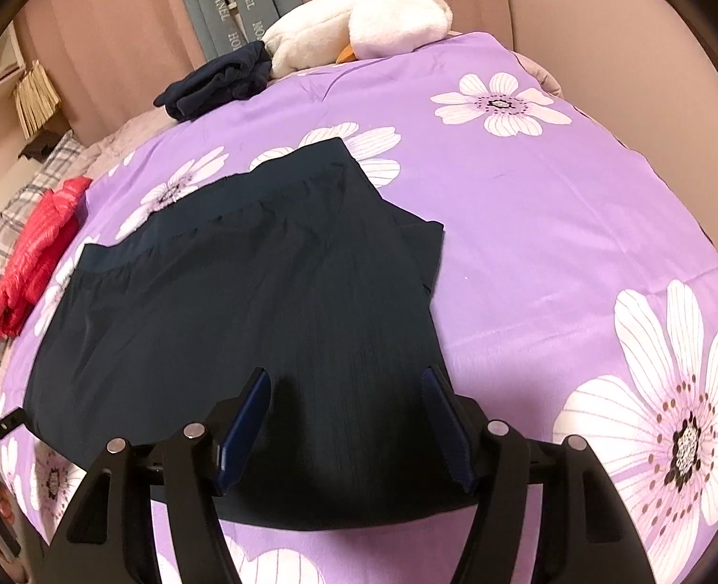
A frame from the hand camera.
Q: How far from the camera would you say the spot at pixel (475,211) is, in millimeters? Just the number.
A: 226
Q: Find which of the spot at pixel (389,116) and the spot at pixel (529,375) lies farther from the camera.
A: spot at pixel (389,116)
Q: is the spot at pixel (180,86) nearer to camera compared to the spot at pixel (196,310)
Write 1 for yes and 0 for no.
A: 0
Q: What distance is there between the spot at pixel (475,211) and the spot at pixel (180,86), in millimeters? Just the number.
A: 700
